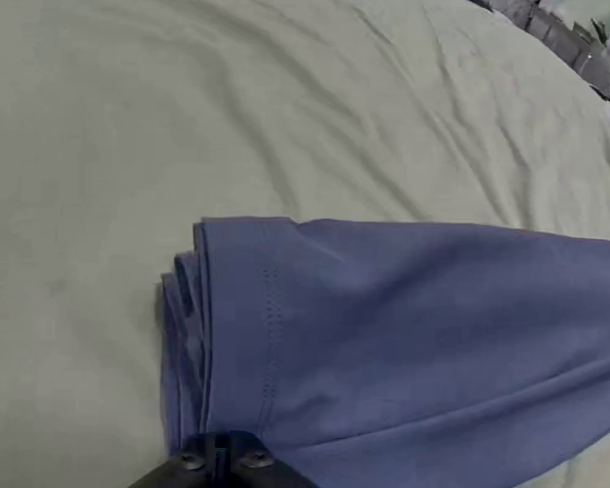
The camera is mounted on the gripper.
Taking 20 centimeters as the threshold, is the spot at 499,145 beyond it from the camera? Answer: yes
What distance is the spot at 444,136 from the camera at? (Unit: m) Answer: Roughly 0.265 meters.
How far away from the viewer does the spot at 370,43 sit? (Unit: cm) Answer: 33.1 centimeters from the camera.
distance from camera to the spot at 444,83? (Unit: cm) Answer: Roughly 32.6 centimeters.
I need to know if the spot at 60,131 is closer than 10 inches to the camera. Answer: yes
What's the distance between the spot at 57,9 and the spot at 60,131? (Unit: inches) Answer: approx 9.6 inches
